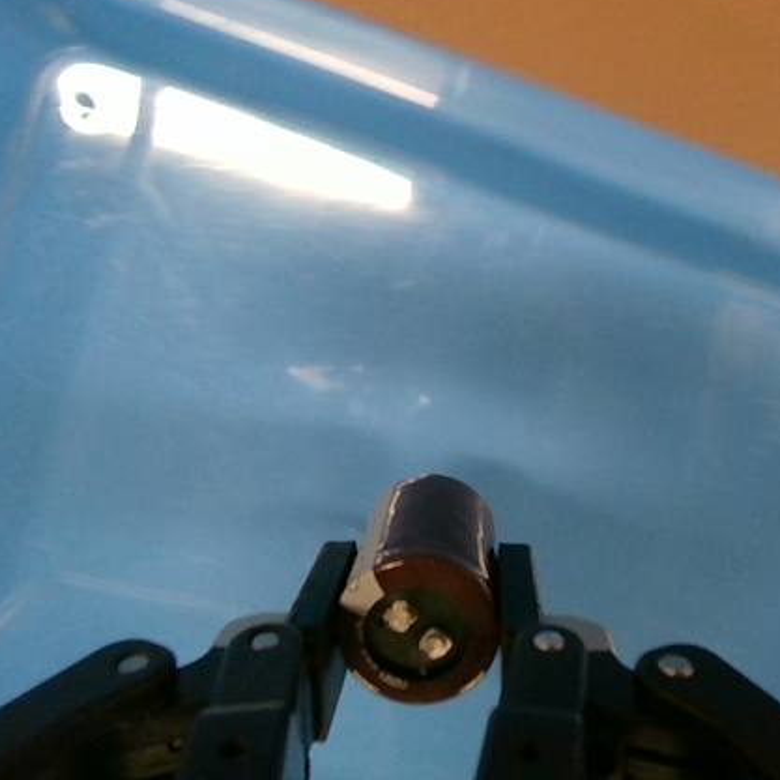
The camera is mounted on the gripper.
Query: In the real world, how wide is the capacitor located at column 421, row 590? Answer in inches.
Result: 1.1
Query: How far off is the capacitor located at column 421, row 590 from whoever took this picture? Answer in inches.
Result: 5.0
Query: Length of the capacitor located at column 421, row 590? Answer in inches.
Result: 1.8
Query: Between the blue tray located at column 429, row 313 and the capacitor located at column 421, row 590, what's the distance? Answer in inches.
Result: 3.5
